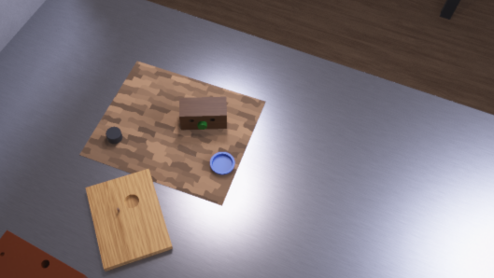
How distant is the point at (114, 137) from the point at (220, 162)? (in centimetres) 23.8
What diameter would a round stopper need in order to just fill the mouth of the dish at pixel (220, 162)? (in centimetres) 4.4
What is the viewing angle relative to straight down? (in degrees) 30
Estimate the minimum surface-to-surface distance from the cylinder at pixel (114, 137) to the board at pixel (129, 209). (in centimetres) 9.0
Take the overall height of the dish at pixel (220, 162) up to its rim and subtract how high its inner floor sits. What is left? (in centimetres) 0.8
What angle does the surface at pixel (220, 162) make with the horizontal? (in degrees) 1
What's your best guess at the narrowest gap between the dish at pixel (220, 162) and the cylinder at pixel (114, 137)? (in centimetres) 20.5
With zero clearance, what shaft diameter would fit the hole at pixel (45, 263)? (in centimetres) 1.6
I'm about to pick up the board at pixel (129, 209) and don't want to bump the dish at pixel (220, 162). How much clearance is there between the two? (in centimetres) 12.6
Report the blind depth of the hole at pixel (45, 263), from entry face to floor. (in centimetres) 2.1
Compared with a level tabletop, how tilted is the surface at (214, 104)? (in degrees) 0
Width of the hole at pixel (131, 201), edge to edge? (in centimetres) 3.0
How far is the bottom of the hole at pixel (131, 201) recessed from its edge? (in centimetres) 0.9
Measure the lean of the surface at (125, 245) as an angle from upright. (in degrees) 90
